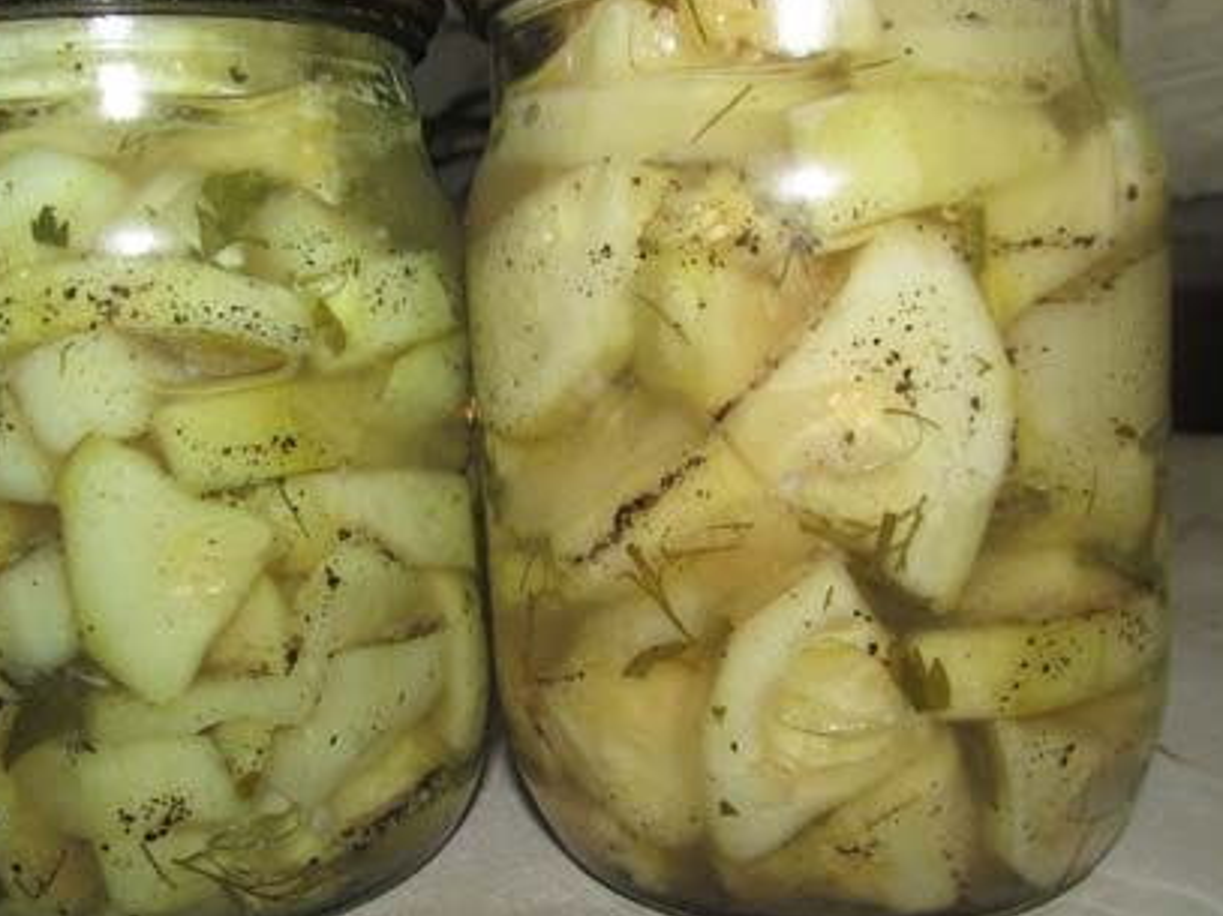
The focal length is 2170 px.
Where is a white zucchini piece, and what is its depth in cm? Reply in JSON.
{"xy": [73, 310], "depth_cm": 26.2}
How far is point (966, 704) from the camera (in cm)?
25.9
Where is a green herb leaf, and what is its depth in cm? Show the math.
Pixel: (46, 713)
Endpoints: (4, 758), (79, 680)
Span in pixels = √((79 - 4)² + (758 - 680)²) = 108 px
Actual span ≈ 1.3 cm
Depth = focal length × actual span / span in pixels = 2170 × 1.3 / 108 = 26.1 cm
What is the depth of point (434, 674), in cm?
29.3
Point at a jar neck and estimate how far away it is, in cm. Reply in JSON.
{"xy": [821, 7], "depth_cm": 25.5}
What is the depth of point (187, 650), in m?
0.27
